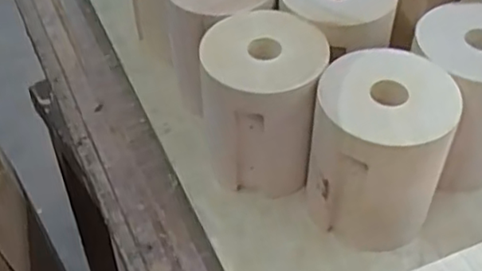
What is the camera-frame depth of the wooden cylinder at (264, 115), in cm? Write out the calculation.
Edges: (266, 9), (266, 196)
True size across the line of sight ~ 12.4 cm
Size in pixels = 196 - 9 = 187 px
Focal length ~ 630 px
Distance = focal length * true size / size in pixels = 630 * 12.4 / 187 = 41.8 cm
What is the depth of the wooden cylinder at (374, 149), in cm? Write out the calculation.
Edges: (383, 47), (383, 251)
True size across the line of sight ~ 12.5 cm
Size in pixels = 251 - 47 = 204 px
Distance = focal length * true size / size in pixels = 630 * 12.5 / 204 = 38.6 cm
